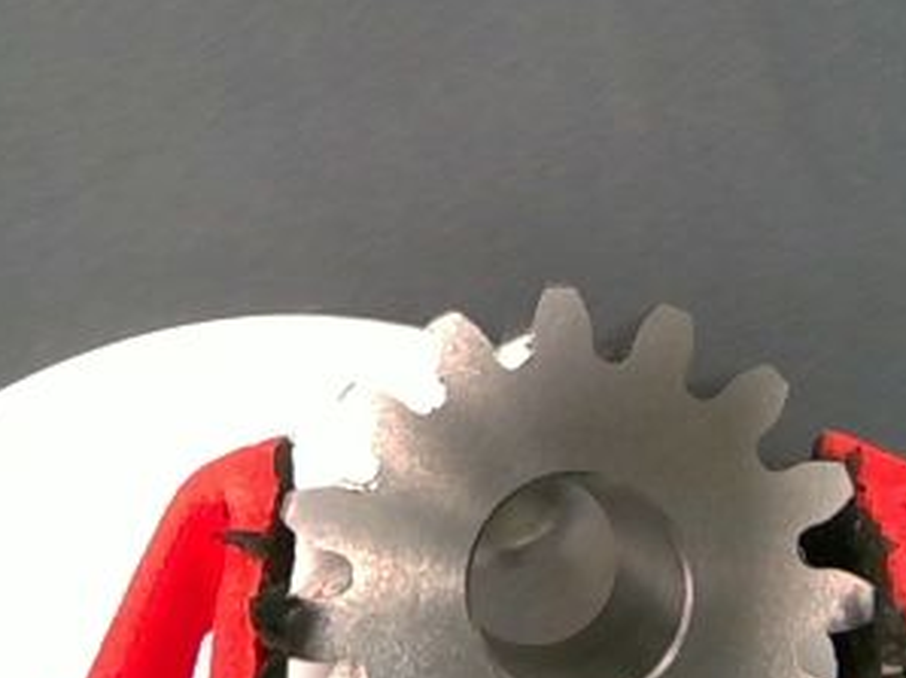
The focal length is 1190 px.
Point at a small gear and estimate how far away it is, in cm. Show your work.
Pixel: (573, 618)
Endpoints: (306, 634), (844, 573)
Span in the image = √((844 - 306)² + (634 - 573)²) = 541 px
True span ≈ 3.7 cm
Depth = focal length · true span / span in the image = 1190 · 3.7 / 541 = 8.1 cm
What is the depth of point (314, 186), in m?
0.15
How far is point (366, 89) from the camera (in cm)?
15.1
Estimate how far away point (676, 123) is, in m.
0.15
